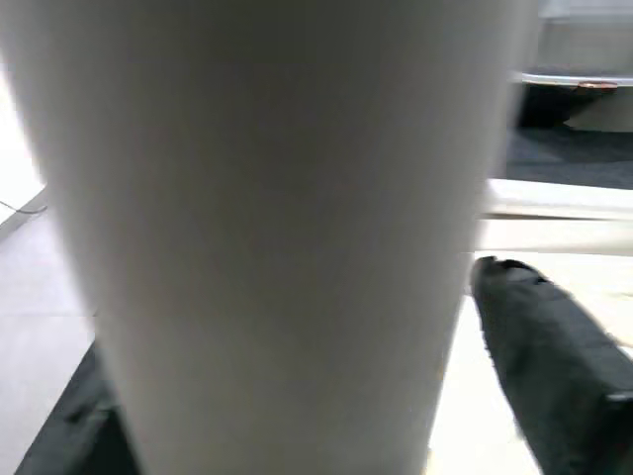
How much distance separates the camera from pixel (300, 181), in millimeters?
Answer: 44 mm
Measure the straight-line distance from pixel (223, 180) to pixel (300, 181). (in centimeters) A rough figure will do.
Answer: 1 cm
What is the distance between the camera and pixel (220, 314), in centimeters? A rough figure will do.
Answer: 5 cm
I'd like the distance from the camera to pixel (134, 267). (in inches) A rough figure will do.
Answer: 2 in
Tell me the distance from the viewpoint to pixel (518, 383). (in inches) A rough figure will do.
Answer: 3 in
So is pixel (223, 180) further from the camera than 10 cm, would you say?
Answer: no
